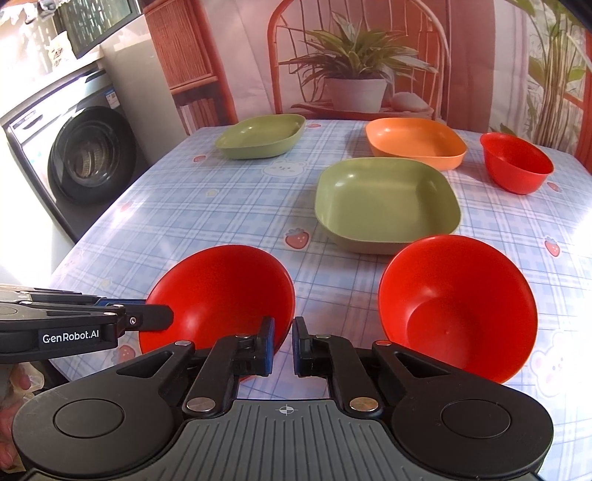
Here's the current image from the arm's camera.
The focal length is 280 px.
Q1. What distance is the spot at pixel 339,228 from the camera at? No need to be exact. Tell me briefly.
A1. 279 mm or so.

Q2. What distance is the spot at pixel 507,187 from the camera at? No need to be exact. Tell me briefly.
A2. 268 mm or so.

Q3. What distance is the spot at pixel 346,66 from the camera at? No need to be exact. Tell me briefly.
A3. 500 mm or so.

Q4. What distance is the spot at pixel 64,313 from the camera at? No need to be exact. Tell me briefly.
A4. 101 mm or so.

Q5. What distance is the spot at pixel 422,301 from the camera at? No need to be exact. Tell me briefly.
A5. 201 mm or so.

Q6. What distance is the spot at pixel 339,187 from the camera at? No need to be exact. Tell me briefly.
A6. 315 mm or so.

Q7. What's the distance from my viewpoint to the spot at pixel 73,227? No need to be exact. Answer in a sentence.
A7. Its depth is about 1014 mm.

